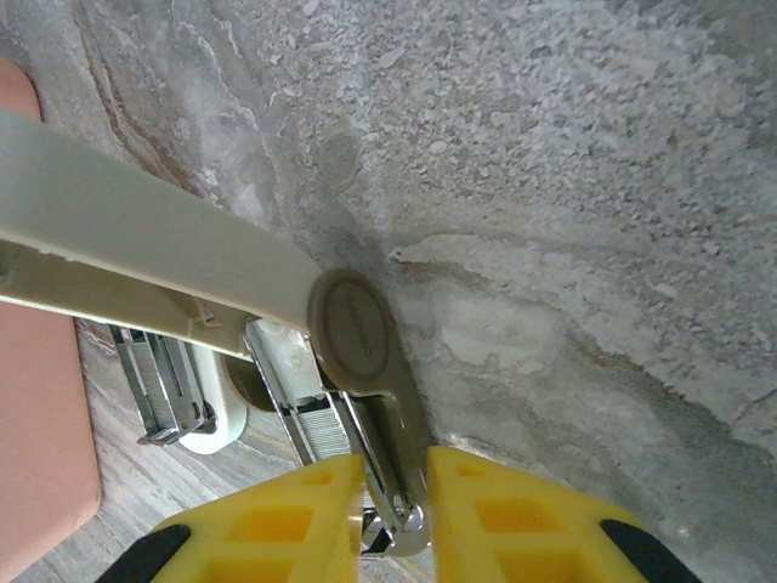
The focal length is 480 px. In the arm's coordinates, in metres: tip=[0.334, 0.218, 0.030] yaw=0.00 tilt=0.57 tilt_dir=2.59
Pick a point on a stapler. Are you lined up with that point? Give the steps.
Stapler: pixel (227, 322)
Where the gripper would land: (408, 458)
Error right in the image ≈ -0.030 m
Error up in the image ≈ 0.030 m
Image right, in the arm's axes = (cos(yaw), sin(yaw)) = (cos(0.00), sin(0.00)) = (1.000, 0.000)
Image up, in the arm's axes = (-sin(yaw), cos(yaw)) = (0.000, 1.000)
Move = error right × image right + error up × image up = -0.030 × (1.000, 0.000) + 0.030 × (0.000, 1.000) = (-0.030, 0.030) m
New position = tip + move = (0.334, 0.218) + (-0.030, 0.030) = (0.304, 0.248) m
Distance to move = √((-0.030)² + 0.030²) = 0.042 m
Lined up (within 0.02 m)? 0.042 ≥ 0.02, so no
